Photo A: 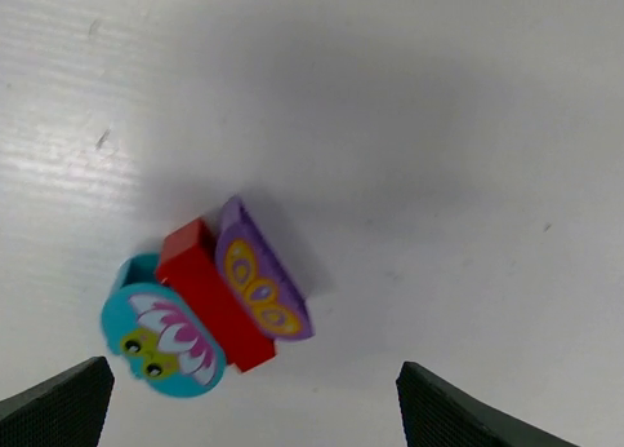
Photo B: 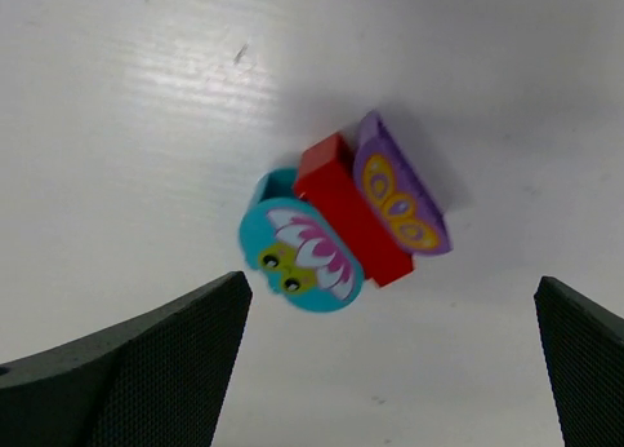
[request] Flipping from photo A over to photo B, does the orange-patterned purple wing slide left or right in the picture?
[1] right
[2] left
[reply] 1
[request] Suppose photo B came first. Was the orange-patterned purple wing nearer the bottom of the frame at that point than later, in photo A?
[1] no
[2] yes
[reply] 1
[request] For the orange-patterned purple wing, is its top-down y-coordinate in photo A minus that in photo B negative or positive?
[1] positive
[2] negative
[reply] 1
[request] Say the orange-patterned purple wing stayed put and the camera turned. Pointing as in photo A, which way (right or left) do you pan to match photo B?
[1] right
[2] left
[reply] 2
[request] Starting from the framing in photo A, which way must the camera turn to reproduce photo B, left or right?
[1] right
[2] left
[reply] 2
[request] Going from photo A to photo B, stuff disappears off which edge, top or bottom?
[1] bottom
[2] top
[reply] 2
